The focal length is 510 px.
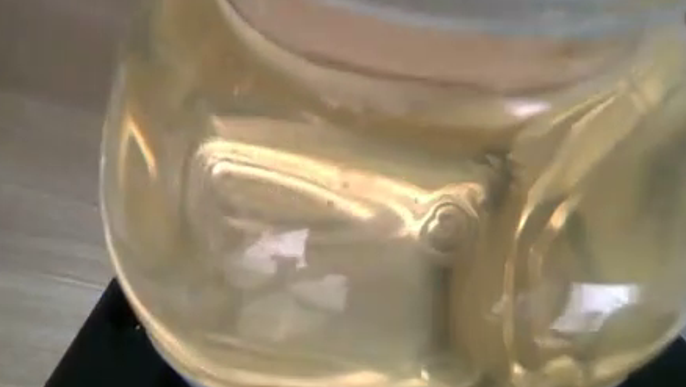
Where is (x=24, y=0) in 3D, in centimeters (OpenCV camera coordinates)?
(-25.7, -15.6, 38.7)

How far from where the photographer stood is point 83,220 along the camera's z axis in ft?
1.114

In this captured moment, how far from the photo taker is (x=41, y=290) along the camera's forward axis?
12.10 inches

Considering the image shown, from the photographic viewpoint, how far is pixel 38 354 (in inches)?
11.49

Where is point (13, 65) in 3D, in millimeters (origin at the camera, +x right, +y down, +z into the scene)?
(-248, -97, 360)

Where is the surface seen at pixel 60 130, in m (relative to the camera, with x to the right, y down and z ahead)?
(-0.209, -0.046, 0.357)

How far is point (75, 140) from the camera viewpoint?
1.181 ft

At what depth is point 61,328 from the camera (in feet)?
0.998

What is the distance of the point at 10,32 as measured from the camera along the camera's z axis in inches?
14.56

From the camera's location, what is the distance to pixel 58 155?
349 millimetres

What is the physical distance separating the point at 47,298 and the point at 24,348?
33 mm

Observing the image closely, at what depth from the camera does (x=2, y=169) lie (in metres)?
0.326

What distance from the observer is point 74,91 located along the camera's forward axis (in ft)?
1.231

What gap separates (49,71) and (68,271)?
16.2cm

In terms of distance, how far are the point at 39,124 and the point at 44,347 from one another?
0.525ft
